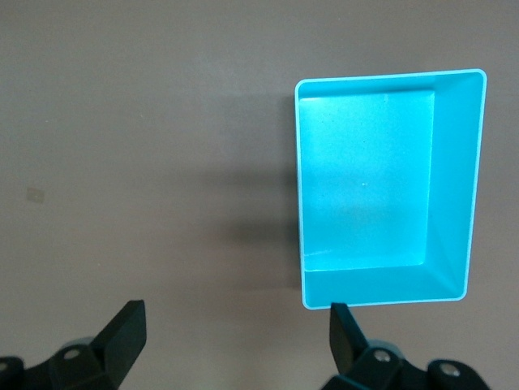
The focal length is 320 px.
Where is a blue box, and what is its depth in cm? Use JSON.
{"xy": [454, 196], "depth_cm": 45.9}
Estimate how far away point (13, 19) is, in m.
0.47
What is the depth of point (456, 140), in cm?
44.7
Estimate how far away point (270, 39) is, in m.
0.47
